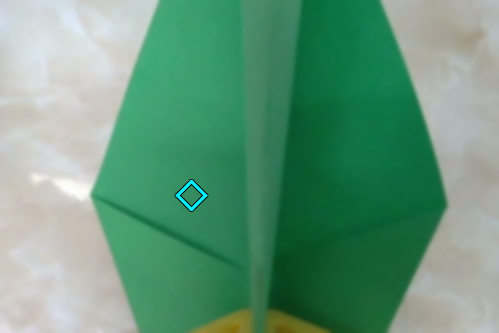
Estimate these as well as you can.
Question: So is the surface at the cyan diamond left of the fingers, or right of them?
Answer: left

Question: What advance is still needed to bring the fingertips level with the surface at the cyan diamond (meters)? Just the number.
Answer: 0.022

